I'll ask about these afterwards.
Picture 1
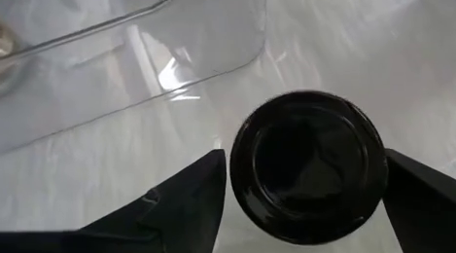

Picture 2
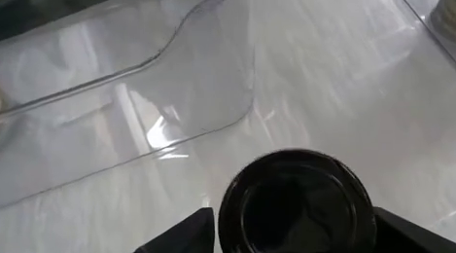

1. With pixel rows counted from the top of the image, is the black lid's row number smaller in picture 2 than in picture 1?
No.
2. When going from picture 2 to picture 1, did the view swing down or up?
Down.
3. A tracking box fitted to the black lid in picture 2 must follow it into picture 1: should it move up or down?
Up.
